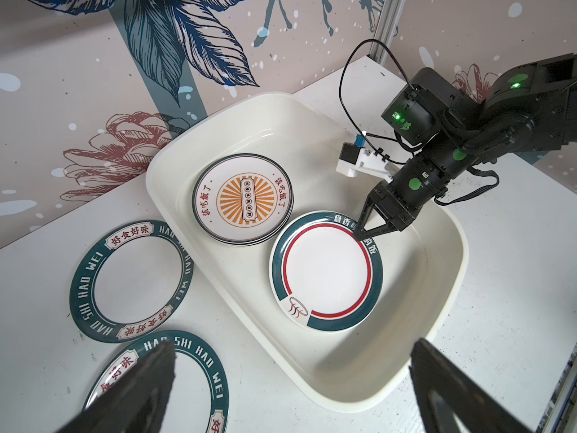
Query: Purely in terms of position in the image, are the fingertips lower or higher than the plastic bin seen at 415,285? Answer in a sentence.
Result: In the image, the fingertips appear lower than the plastic bin seen at 415,285.
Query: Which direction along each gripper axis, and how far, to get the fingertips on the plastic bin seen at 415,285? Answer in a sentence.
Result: You'd move 20.7 cm right, 19.4 cm down and 24.3 cm forward.
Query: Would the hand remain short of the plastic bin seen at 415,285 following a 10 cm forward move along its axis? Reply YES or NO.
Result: YES
